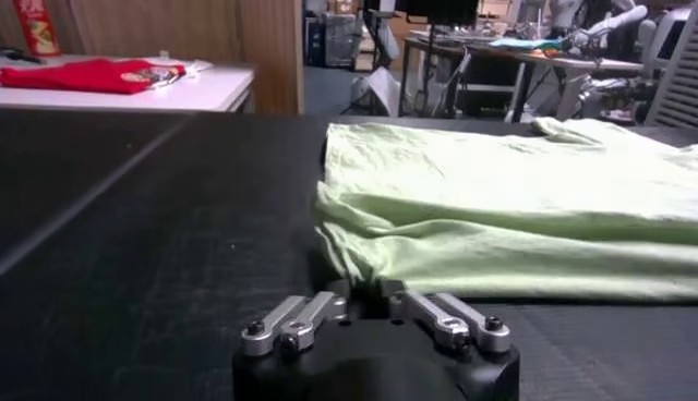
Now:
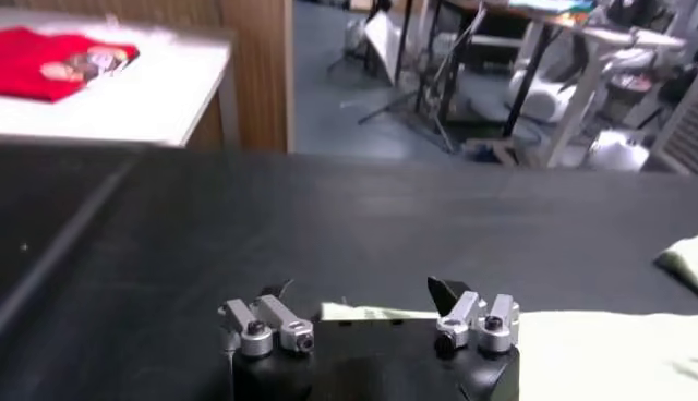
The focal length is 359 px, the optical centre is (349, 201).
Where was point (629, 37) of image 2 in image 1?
[594, 62]
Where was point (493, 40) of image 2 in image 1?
[487, 87]
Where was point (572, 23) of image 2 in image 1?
[544, 55]
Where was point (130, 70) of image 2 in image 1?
[179, 83]
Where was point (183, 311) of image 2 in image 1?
[233, 169]
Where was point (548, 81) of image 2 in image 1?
[538, 115]
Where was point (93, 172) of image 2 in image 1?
[164, 122]
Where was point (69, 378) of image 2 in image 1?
[168, 188]
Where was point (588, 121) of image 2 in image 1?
hidden
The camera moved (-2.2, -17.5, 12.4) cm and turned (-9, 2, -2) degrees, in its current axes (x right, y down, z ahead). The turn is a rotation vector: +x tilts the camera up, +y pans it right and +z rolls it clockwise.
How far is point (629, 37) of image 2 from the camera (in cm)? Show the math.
Match in image 1: (594, 62)
Lens distortion: small
Corrected for the turn = (594, 62) rotated by (9, -2, 2) degrees = (599, 6)
Disparity in y = 6 − 37 = -31 px
Pixels from centre = 6 − 201 = -195 px
Depth = (focal length × move down − pixels from centre × move ahead) / disparity = (359 × (-17.5) − (-195) × 12.4) / (-31) = (-6282.5 − (-2418)) / (-31) = -3864.5 / (-31) = 124.7 cm
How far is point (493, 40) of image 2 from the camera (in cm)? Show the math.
Match in image 1: (487, 87)
Lens distortion: small
Corrected for the turn = (487, 87) rotated by (9, -2, 2) degrees = (486, 28)
Disparity in y = 28 − 40 = -12 px
Pixels from centre = 28 − 201 = -173 px
Depth = (focal length × move down − pixels from centre × move ahead) / disparity = (359 × (-17.5) − (-173) × 12.4) / (-12) = (-6282.5 − (-2145.2)) / (-12) = -4137.3 / (-12) = 344.8 cm
